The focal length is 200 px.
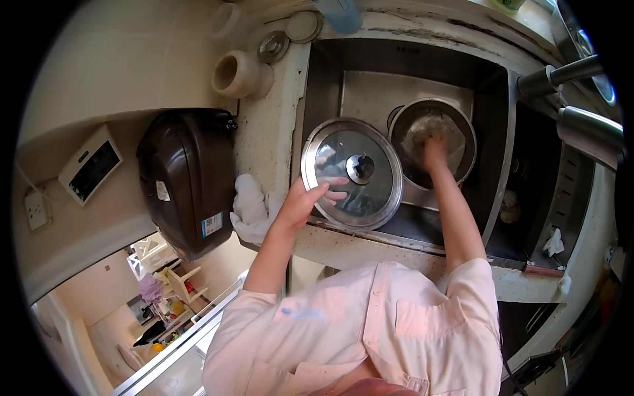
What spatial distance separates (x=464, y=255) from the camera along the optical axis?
0.857 ft

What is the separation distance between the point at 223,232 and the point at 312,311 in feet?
1.048

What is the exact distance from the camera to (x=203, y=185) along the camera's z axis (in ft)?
1.123

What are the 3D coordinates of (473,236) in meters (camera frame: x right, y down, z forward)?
(0.254, 0.058, 0.265)

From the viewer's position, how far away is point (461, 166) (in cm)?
42.8

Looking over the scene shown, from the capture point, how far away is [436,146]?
397 mm

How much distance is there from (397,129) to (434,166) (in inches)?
5.86

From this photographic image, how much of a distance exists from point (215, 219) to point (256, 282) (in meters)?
0.171

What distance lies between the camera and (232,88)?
1.018ft

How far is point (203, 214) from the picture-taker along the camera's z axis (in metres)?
0.366

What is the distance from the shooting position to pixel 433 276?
0.380 meters

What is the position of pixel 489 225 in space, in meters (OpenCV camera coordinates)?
(0.335, 0.046, 0.300)

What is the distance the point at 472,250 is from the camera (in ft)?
0.838

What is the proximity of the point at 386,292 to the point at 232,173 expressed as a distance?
40.2 cm

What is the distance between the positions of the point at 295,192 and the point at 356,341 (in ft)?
0.797

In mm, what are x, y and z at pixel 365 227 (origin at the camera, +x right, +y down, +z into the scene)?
(84, 47, 376)

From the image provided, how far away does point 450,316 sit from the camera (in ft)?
0.644
